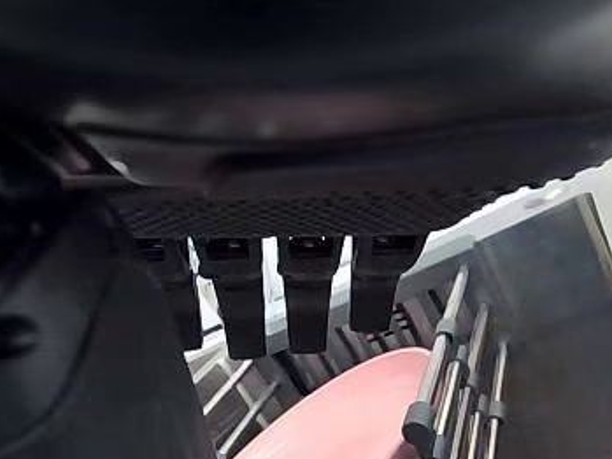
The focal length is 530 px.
Query: Need to know the nearer one: pixel column 588, row 120 or pixel column 162, row 261.
(1) pixel column 162, row 261 (2) pixel column 588, row 120
Result: (2)
Query: Say the depth of pixel column 111, row 83.
(1) 3.4 centimetres (2) 5.0 centimetres
Result: (2)
Query: How distant is pixel column 397, row 263 from pixel column 111, row 83?
(1) 20.6 centimetres (2) 5.3 centimetres (3) 10.4 centimetres (4) 2.7 centimetres
Result: (3)
Query: So how far away from us is pixel column 397, row 263 in this picture?
(1) 14.3 centimetres (2) 7.1 centimetres
Result: (1)
